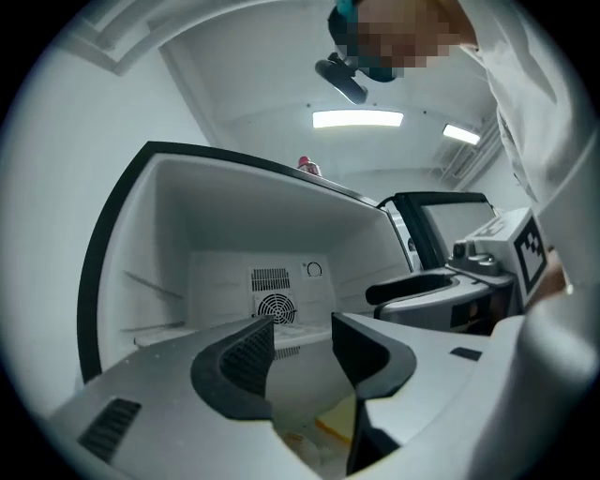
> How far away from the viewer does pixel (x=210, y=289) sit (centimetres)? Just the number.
24.3
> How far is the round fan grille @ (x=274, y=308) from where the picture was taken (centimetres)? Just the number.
27.9
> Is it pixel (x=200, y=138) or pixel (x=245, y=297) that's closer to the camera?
pixel (x=245, y=297)
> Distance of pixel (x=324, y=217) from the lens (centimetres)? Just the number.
24.4
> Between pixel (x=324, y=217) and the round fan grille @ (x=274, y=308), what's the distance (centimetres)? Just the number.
21.4
